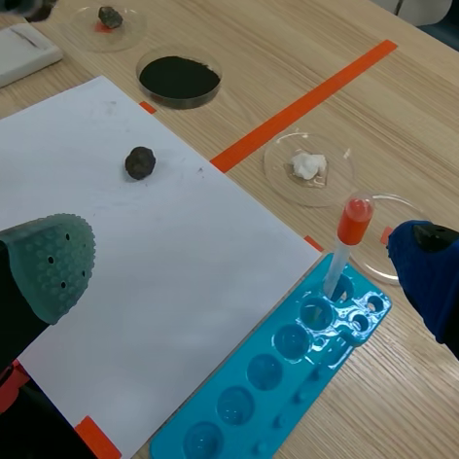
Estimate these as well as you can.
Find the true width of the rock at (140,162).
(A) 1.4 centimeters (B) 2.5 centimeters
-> (B) 2.5 centimeters
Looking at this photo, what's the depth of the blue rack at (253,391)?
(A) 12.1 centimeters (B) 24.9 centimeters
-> (B) 24.9 centimeters
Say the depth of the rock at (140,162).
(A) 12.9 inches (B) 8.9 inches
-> (A) 12.9 inches
